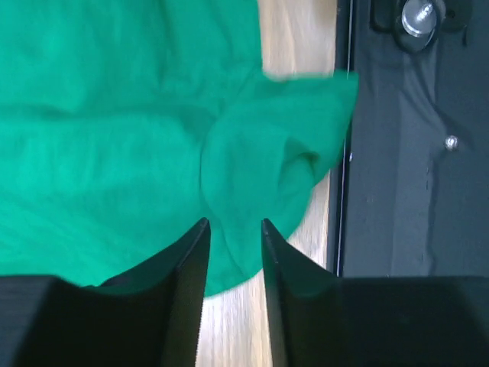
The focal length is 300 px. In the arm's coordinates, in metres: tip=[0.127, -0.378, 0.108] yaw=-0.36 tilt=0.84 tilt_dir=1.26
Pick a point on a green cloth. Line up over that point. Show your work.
Green cloth: at (147, 125)
Where the gripper would land: (243, 207)
Gap right in the image ≈ -0.073 m
Gap up in the image ≈ 0.063 m
Image right, in the arm's axes = (cos(yaw), sin(yaw)) = (cos(-0.36), sin(-0.36)) = (0.936, -0.352)
Image up, in the arm's axes = (-sin(yaw), cos(yaw)) = (0.352, 0.936)
Move = gap right × image right + gap up × image up = -0.073 × (0.936, -0.352) + 0.063 × (0.352, 0.936) = (-0.046, 0.085) m
Goal = tip + move = (0.127, -0.378) + (-0.046, 0.085) = (0.081, -0.293) m
Distance to move = √((-0.046)² + 0.085²) = 0.097 m
Lined up before moving (within 0.02 m)? 0.097 ≥ 0.02, so no
